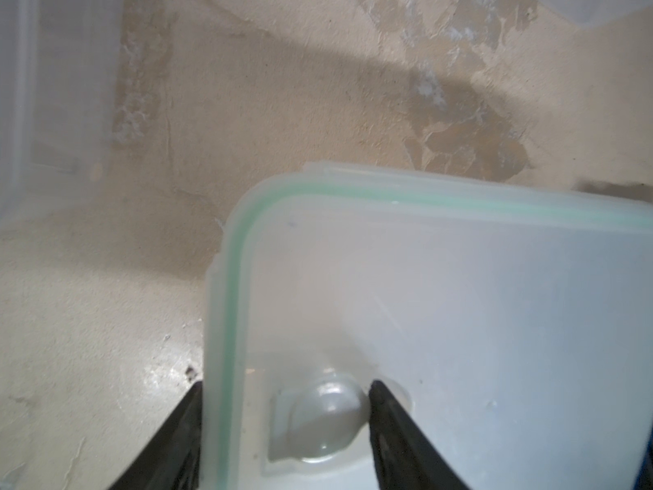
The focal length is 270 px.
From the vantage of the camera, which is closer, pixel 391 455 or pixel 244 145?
pixel 391 455

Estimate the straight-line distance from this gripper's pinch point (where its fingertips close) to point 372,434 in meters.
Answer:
0.030

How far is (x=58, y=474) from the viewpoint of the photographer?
0.120 m

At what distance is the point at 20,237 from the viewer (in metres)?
0.098

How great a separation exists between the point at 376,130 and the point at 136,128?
11.7 cm

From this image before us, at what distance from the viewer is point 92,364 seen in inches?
4.61

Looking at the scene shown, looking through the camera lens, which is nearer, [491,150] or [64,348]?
[64,348]

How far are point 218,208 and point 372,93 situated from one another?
98 mm

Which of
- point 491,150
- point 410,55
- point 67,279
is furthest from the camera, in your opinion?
point 491,150

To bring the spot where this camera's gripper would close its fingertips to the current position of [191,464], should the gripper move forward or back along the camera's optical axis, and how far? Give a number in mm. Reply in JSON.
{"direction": "back", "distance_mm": 34}

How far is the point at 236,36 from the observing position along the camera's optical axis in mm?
117

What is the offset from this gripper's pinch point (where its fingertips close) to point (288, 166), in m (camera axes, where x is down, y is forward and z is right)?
(-0.085, 0.040, -0.007)

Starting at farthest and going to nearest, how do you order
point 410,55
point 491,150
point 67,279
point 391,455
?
point 491,150, point 410,55, point 67,279, point 391,455

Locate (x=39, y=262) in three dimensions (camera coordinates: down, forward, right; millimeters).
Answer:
(7, 103, -124)

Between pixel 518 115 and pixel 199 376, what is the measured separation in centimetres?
23.1

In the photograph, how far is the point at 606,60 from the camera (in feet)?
0.647

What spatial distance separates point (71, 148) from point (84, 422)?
12.1 cm

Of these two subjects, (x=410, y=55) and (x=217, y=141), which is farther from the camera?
(x=410, y=55)

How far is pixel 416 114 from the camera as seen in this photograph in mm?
158

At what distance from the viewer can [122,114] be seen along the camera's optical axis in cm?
10.5

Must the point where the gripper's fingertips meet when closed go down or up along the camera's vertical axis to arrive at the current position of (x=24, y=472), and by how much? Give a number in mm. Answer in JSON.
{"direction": "down", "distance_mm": 53}

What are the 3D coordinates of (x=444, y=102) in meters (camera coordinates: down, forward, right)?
(-0.076, 0.163, 0.065)

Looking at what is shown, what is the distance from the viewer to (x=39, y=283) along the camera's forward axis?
10.4 centimetres

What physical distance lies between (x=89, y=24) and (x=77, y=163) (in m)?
0.052

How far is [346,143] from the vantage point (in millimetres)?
145

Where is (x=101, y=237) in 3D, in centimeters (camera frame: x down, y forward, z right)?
(-0.3, 11.0, -10.1)

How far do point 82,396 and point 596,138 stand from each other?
1.100 feet
